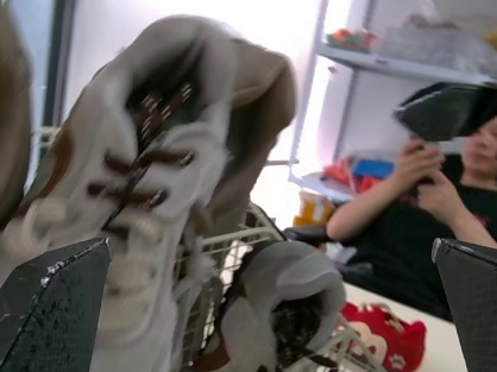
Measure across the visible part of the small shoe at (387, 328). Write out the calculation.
Physical size ≈ 8.6 cm
Edges: (366, 304), (420, 364)
Size in the image = √((420 - 366)² + (364 - 304)²) = 81 px
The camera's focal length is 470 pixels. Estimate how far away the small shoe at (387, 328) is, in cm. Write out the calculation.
Depth = focal length × physical size / size in the image = 470 × 8.6 / 81 = 49.9 cm
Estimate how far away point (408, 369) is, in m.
0.52
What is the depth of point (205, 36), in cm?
18.4
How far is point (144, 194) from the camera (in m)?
0.15
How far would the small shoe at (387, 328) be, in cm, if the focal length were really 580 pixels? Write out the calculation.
Depth = focal length × physical size / size in the image = 580 × 8.6 / 81 = 61.6 cm
